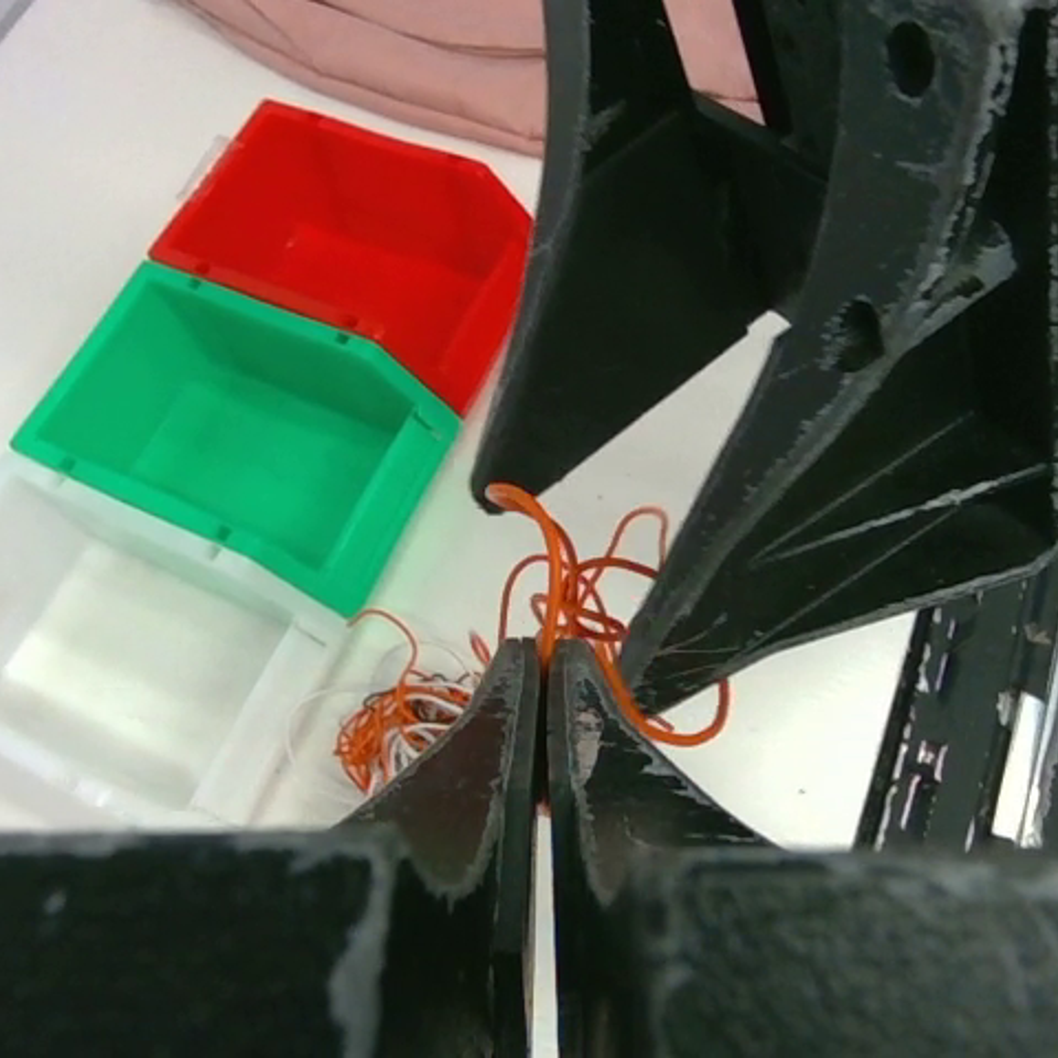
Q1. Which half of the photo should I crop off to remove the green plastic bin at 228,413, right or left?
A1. left

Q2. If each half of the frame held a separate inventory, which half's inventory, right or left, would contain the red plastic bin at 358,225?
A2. left

